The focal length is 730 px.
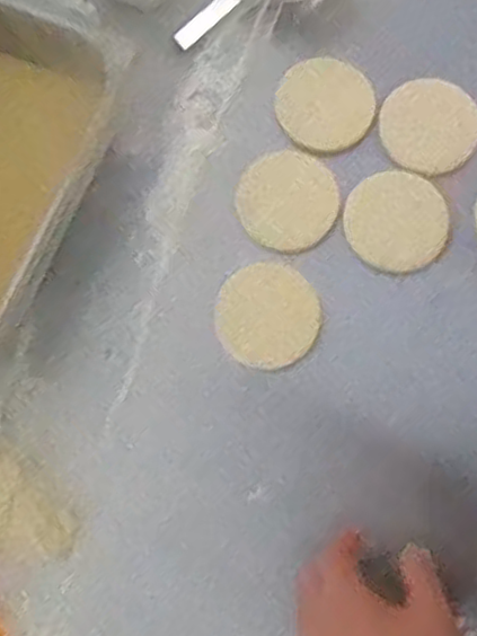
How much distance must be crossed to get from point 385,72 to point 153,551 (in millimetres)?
508

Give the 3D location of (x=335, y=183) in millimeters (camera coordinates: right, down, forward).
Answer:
(92, -128, 681)

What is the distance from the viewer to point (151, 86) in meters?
0.689

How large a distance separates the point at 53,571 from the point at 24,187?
351mm

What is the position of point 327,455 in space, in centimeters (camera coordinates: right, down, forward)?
(8.0, 12.0, 66.7)

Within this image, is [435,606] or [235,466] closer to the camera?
[435,606]

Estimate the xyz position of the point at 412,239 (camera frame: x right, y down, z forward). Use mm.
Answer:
(162, -73, 670)

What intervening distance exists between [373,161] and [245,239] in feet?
0.469

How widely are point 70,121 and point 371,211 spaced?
0.313m

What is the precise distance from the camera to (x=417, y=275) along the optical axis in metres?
0.669

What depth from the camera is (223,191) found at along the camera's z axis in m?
0.691

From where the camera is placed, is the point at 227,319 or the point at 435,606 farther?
the point at 227,319

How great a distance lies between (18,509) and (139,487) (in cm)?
10.1

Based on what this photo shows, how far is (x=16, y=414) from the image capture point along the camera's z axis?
2.197ft

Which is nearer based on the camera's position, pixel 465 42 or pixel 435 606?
pixel 435 606

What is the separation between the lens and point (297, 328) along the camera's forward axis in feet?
2.193

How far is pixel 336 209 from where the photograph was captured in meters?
0.680

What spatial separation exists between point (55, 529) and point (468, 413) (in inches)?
14.63

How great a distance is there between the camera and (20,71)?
0.707 metres

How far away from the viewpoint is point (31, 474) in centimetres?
66.6

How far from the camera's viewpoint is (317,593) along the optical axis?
50.9 cm
